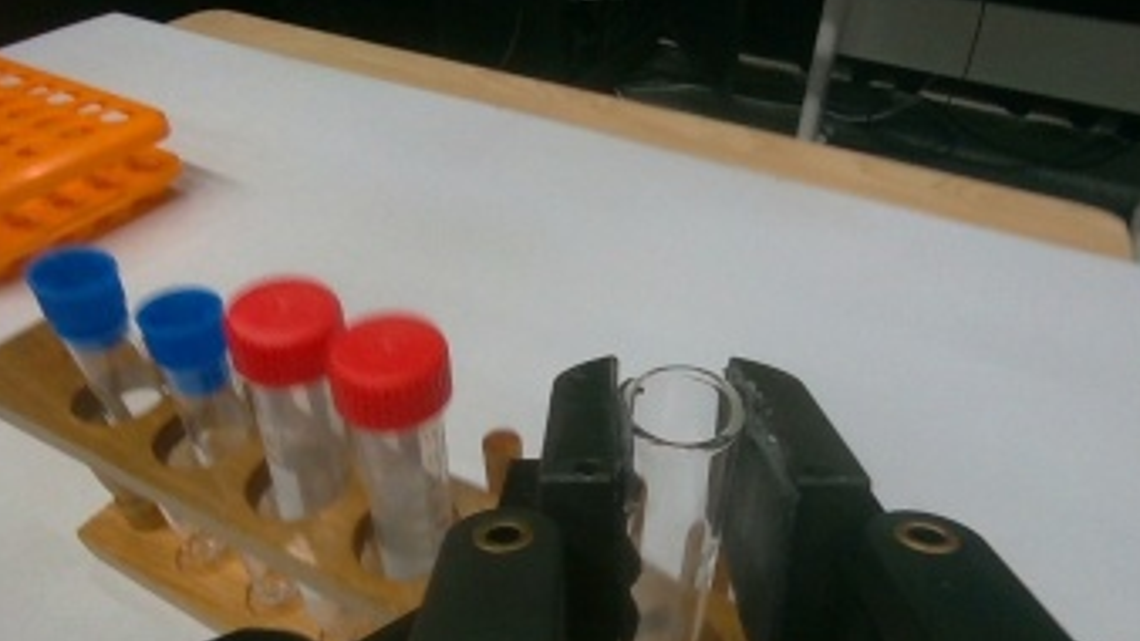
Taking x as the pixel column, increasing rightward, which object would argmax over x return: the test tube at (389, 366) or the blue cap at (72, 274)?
The test tube.

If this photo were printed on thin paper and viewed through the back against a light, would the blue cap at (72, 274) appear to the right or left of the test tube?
Right.

